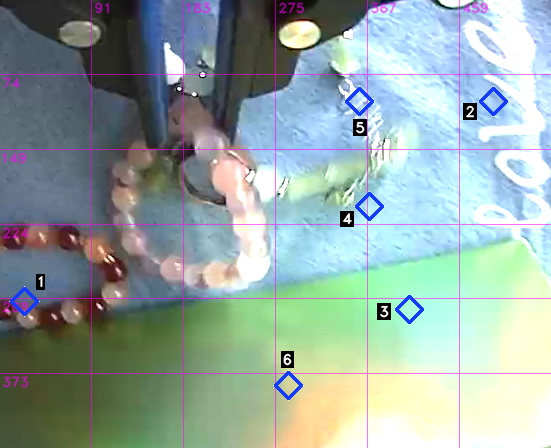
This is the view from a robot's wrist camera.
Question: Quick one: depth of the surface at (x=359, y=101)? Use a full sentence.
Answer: Seen from the camera, the surface at (x=359, y=101) lies at a depth of 5.2 inches.

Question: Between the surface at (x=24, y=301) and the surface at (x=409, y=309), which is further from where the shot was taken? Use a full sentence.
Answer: As for the surface at (x=409, y=309) and the surface at (x=24, y=301), the farther away is the surface at (x=24, y=301).

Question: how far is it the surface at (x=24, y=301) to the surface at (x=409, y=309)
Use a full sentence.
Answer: The 3D distance between the surface at (x=24, y=301) and the surface at (x=409, y=309) comes to 5.2 inches.

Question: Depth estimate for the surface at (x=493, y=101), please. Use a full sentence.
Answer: Along the camera's viewing axis, the surface at (x=493, y=101) is 5.1 inches out.

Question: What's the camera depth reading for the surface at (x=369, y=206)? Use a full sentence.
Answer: Measured from the camera, the surface at (x=369, y=206) is 5.8 inches away.

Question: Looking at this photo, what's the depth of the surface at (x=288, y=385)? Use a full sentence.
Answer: The surface at (x=288, y=385) lies at roughly 4.7 inches from the camera.

